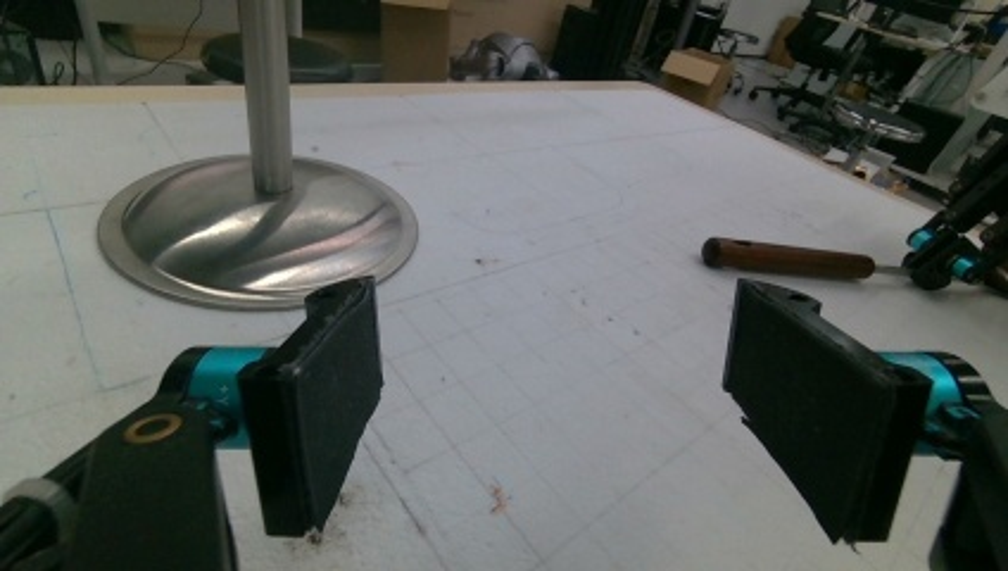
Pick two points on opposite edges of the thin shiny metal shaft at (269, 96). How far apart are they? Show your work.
Real span ~ 1.8 cm
Endpoints: (246, 98), (288, 95)
Span in the image = sqrt((288 - 246)**2 + (98 - 95)**2) = 42 px
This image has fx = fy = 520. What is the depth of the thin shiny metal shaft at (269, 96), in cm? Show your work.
Distance = focal length * real span / span in the image = 520 * 1.8 / 42 = 22.3 cm
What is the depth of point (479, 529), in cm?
16.1
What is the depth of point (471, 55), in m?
2.600
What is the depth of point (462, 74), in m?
2.583
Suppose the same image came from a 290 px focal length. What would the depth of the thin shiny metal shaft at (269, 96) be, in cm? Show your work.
Distance = focal length * real span / span in the image = 290 * 1.8 / 42 = 12.4 cm
